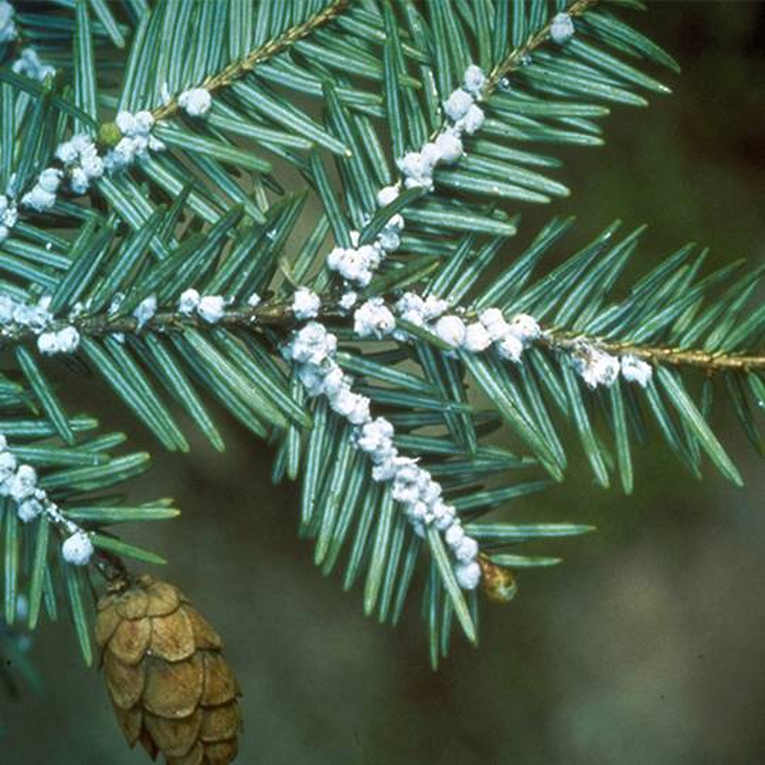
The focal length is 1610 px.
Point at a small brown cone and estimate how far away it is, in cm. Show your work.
Pixel: (167, 675)
Edge pixels: (123, 585), (211, 764)
Apparent size = √((211 − 123)² + (764 − 585)²) = 199 px
True size ≈ 1.8 cm
Depth = focal length × true size ÷ apparent size = 1610 × 1.8 ÷ 199 = 14.6 cm
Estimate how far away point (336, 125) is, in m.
0.15
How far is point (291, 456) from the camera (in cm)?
14.8
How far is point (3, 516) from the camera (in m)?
0.15
